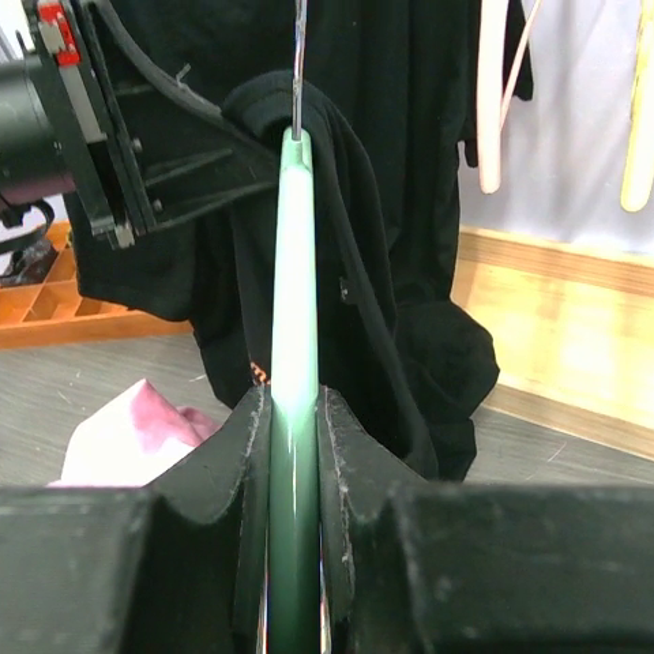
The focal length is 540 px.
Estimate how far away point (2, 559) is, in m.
0.031
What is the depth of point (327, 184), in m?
0.204
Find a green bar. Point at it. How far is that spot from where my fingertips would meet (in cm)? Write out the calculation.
Where the fingertips would meet: pixel (294, 397), depth: about 14.9 cm
Green bar: pixel (296, 582), depth: about 10.3 cm
Forward = object depth - fingertip depth = 10.3 - 14.9 = -4.6 cm
Right of the fingertips: about 0.1 cm
Down from the fingertips: about 3.1 cm
Straight-line distance = sqrt(forward^2 + right^2 + down^2) = sqrt((-4.6)^2 + 0.1^2 + 3.1^2) = 5.5 cm
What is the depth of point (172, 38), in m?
0.430
